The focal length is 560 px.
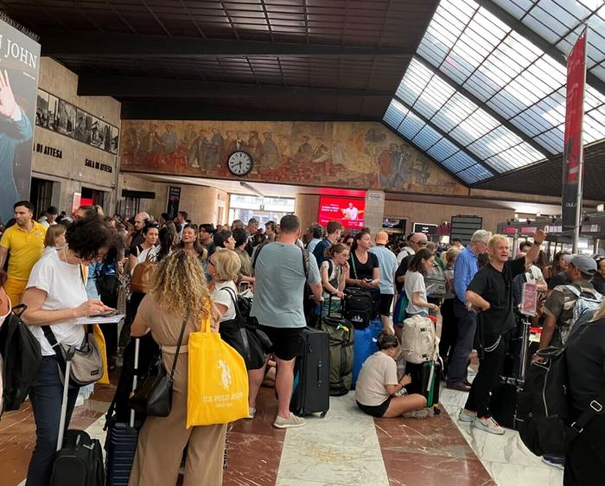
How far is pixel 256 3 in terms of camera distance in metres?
14.1

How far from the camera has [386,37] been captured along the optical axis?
53.6 ft

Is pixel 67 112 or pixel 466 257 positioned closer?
pixel 466 257

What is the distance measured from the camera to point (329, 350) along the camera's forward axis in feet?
18.0

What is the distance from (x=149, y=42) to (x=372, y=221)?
13132 millimetres

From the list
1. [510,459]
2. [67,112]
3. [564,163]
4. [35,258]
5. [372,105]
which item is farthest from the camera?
[372,105]

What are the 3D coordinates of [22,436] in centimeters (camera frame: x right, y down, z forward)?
(-210, 145, 421)

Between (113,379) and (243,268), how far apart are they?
2.12 metres

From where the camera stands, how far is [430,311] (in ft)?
27.0

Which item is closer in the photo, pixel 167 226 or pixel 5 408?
pixel 5 408

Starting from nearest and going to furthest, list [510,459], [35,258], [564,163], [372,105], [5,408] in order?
[5,408], [510,459], [35,258], [564,163], [372,105]

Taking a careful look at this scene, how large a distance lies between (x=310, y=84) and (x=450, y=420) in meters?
17.9

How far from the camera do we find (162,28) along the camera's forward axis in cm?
1623

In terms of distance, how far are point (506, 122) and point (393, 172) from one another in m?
6.53

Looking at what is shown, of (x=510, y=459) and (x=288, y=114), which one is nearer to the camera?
(x=510, y=459)

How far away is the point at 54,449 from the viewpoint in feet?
9.07

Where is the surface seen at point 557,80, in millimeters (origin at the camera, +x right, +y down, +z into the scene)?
(7315, -4642, 16094)

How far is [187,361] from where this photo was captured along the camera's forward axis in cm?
291

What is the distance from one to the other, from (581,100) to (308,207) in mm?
25778

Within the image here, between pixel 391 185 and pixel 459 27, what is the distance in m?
10.9

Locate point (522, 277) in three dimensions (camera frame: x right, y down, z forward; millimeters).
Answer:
(2931, 455, 7488)

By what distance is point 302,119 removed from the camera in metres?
25.8

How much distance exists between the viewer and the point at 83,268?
3.27m
